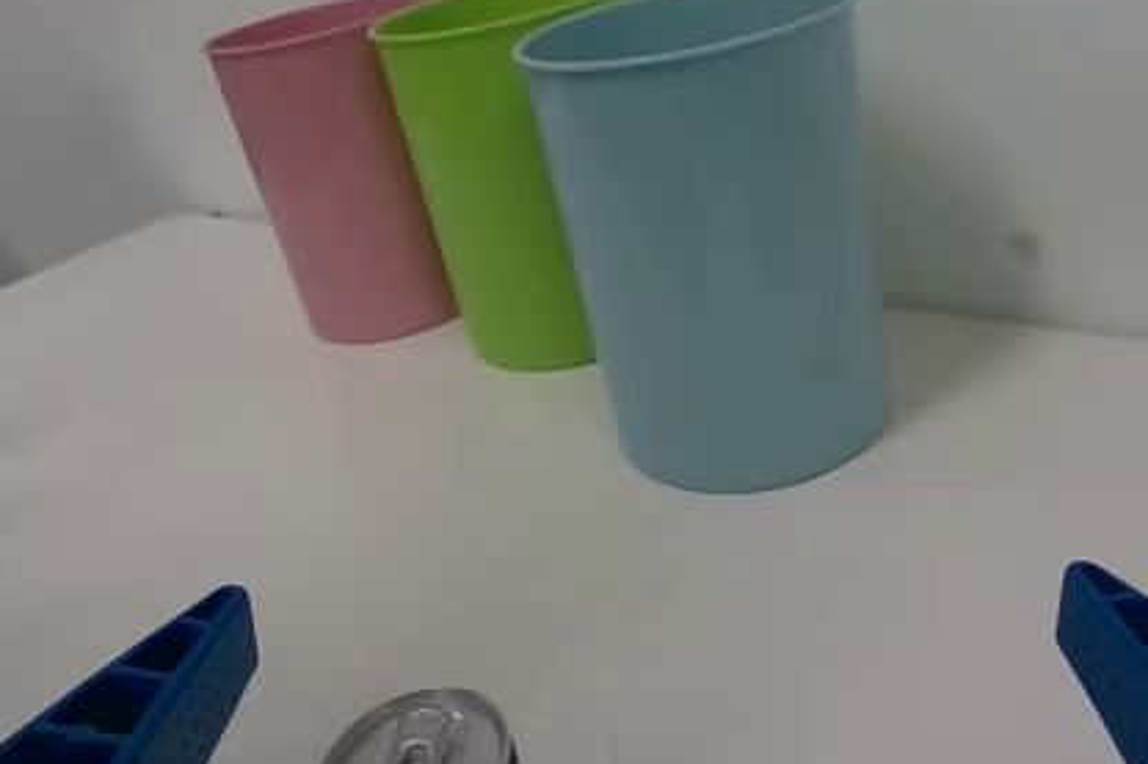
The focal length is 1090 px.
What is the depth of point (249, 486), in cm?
63.7
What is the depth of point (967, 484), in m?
0.517
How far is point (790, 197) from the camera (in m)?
0.482
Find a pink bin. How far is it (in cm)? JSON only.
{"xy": [318, 122], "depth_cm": 71.7}
